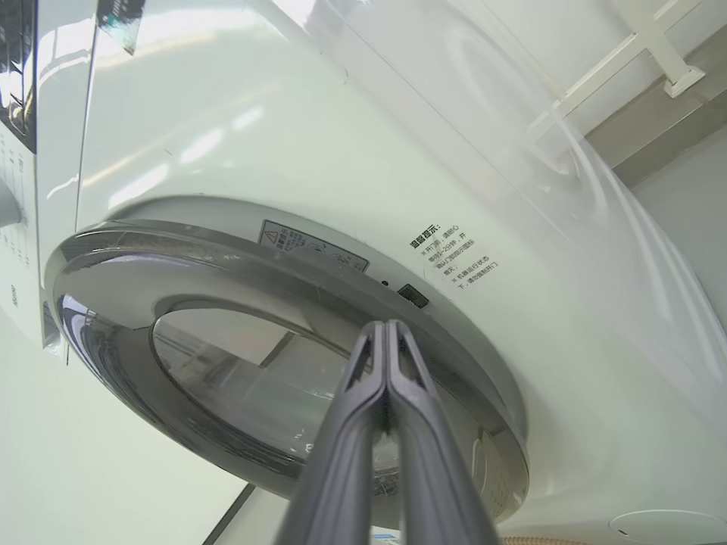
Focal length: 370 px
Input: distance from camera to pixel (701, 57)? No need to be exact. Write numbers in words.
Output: Seventy-five centimetres
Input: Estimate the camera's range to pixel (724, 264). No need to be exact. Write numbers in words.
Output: Fifty-five centimetres
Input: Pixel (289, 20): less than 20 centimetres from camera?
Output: Yes
